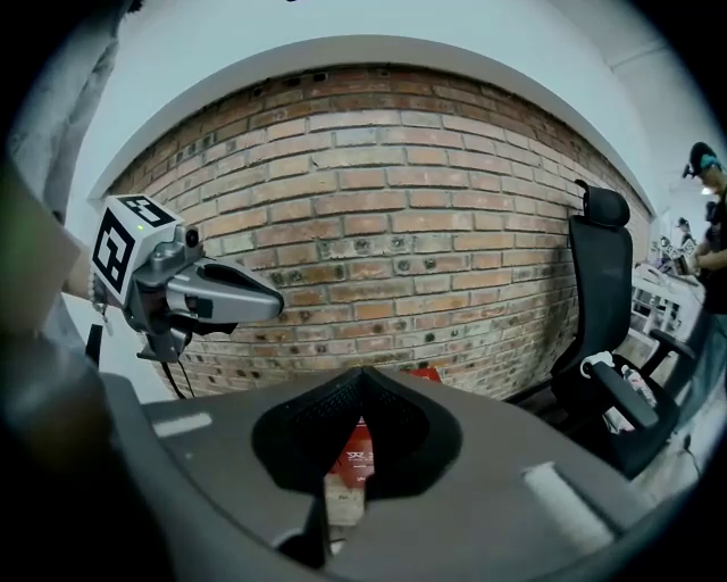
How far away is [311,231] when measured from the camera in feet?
1.40

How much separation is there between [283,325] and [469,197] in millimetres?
673

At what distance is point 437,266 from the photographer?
0.47 meters

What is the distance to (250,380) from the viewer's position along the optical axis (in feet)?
1.81

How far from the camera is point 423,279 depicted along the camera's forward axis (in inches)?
18.64

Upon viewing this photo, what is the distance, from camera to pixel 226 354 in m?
0.52

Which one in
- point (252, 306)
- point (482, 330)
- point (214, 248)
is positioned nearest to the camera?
point (252, 306)

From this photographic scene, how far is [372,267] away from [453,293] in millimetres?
267

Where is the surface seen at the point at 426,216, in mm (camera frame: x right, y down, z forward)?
(165, -184, 427)

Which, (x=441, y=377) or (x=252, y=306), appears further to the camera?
(x=441, y=377)

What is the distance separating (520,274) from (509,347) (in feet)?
1.03

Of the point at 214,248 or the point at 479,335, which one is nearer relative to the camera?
the point at 214,248

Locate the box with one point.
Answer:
(359, 455)

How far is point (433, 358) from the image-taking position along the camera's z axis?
1.816 ft

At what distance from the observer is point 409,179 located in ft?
1.31

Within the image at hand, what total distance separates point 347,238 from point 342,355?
14.31 inches

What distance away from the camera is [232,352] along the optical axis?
0.52 meters

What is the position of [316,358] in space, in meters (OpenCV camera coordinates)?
(-0.161, 0.243, 0.530)
